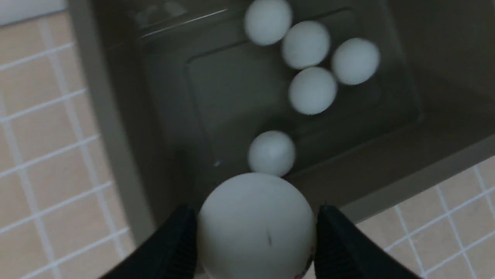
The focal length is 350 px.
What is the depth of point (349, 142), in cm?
32.9
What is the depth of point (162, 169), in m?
0.261
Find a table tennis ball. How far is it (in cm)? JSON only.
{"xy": [256, 227], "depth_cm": 9.6}
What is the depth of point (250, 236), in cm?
9.5
